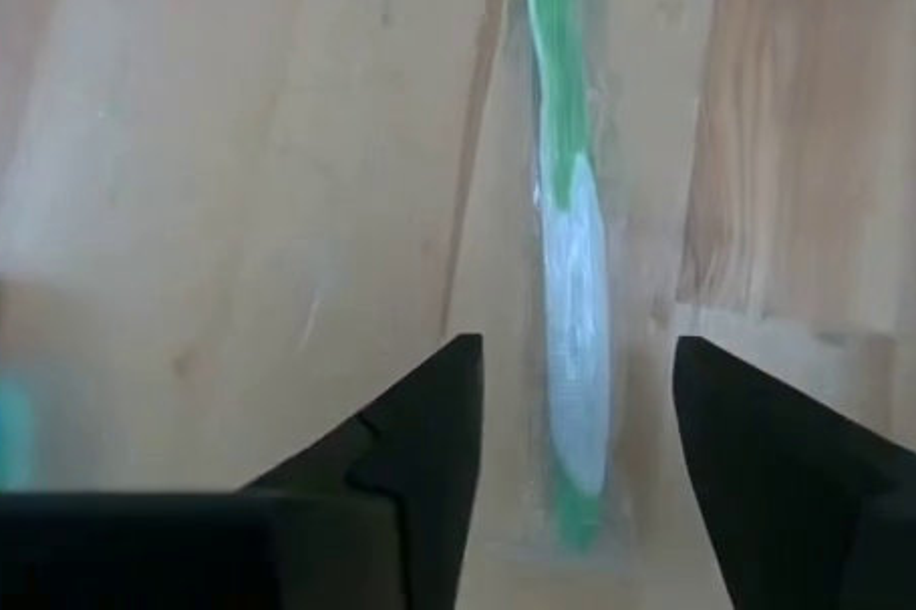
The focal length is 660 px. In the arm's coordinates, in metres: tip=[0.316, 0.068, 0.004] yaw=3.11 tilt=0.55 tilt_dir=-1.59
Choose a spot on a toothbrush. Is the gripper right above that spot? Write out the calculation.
Toothbrush: pixel (578, 327)
Spot straight below the gripper: (572, 365)
Gap right in the image ~ 0.002 m
Gap up in the image ~ 0.007 m
Image right, in the arm's axes = (cos(yaw), sin(yaw)) = (cos(3.11), sin(3.11)) = (-1.000, 0.032)
Image up, in the arm's axes = (-sin(yaw), cos(yaw)) = (-0.032, -1.000)
Move = gap right * image right + gap up * image up = 0.002 * (-1.000, 0.032) + 0.007 * (-0.032, -1.000) = (-0.002, -0.007) m
Goal = tip + move = (0.316, 0.068) + (-0.002, -0.007) = (0.314, 0.061) m
Distance to move = sqrt((-0.002)**2 + (-0.007)**2) = 0.007 m
Lined up (within 0.02 m)? 0.007 < 0.02, so yes
